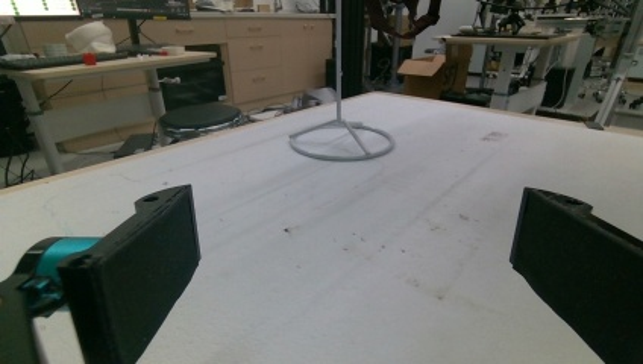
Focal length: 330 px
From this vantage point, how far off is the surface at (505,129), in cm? 48.8 centimeters
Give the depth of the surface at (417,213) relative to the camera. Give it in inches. 11.1 inches
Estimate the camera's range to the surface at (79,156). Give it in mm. 2098 millimeters
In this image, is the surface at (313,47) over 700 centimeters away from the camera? no
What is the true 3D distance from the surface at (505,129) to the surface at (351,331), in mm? 436 millimeters
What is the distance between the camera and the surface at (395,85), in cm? 326.6 centimeters
